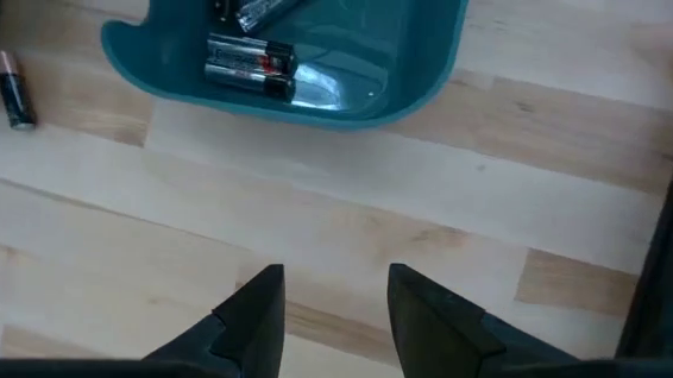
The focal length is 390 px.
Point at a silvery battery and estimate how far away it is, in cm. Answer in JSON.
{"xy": [257, 18], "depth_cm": 22.0}
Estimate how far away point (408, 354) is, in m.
0.090
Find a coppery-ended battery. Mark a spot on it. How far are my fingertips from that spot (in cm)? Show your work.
Where the fingertips would meet: at (337, 286), depth ~ 10.9 cm
Coppery-ended battery: at (19, 107), depth ~ 24.6 cm
Forward = object depth - fingertip depth = 24.6 - 10.9 = 13.7 cm
Right of the fingertips ~ -19.0 cm
Down from the fingertips ~ -9.1 cm
Total distance = sqrt(forward**2 + right**2 + down**2) = sqrt(13.7**2 + (-19.0)**2 + (-9.1)**2) = 25.1 cm
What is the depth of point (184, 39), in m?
0.211
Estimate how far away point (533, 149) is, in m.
0.210
